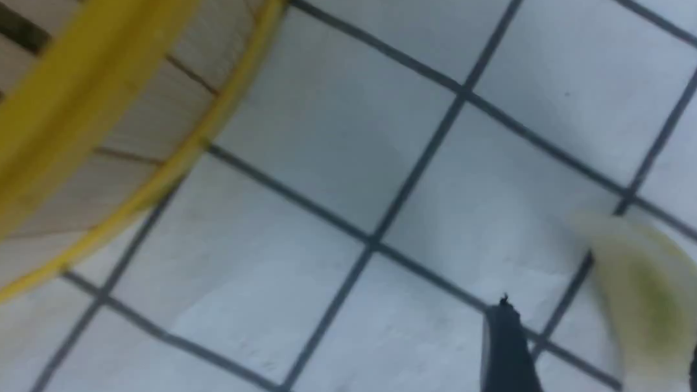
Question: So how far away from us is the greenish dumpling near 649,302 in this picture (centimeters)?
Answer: 14.9 centimeters

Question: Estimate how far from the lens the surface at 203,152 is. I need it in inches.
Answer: 6.0 inches

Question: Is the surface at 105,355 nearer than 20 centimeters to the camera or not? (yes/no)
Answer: yes

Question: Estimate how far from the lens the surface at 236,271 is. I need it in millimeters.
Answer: 150 millimeters

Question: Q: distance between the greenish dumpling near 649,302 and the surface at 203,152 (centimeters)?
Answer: 12.0 centimeters

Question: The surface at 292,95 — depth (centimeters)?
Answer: 15.2 centimeters

